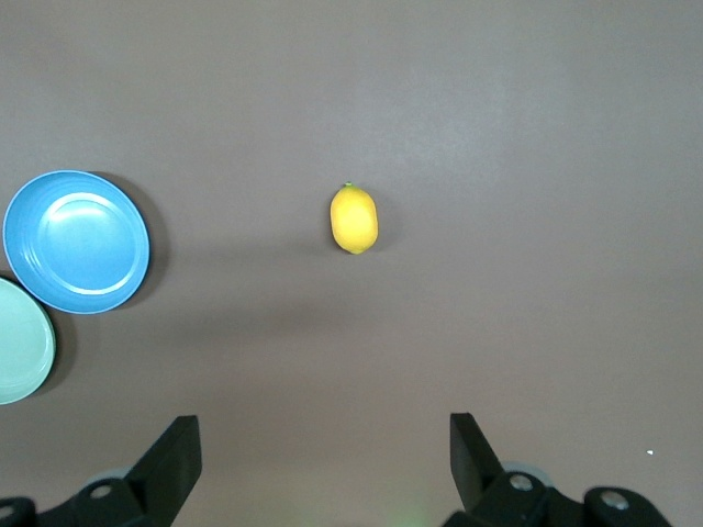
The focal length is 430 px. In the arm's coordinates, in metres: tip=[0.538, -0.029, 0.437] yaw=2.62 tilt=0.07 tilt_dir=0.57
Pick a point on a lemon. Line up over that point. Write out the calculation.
Lemon: pixel (353, 209)
Spot straight below the gripper: (353, 252)
Gap right in the image ~ 0.001 m
Gap up in the image ~ 0.062 m
Image right, in the arm's axes = (cos(yaw), sin(yaw)) = (cos(2.62), sin(2.62)) = (-0.867, 0.498)
Image up, in the arm's axes = (-sin(yaw), cos(yaw)) = (-0.498, -0.867)
Move = gap right * image right + gap up * image up = 0.001 * (-0.867, 0.498) + 0.062 * (-0.498, -0.867) = (-0.032, -0.053) m
Target = tip + move = (0.538, -0.029) + (-0.032, -0.053) = (0.506, -0.082) m
Length of the move = sqrt((-0.032)**2 + (-0.053)**2) = 0.062 m
Lined up before moving (within 0.02 m)? 0.062 >= 0.02, so no
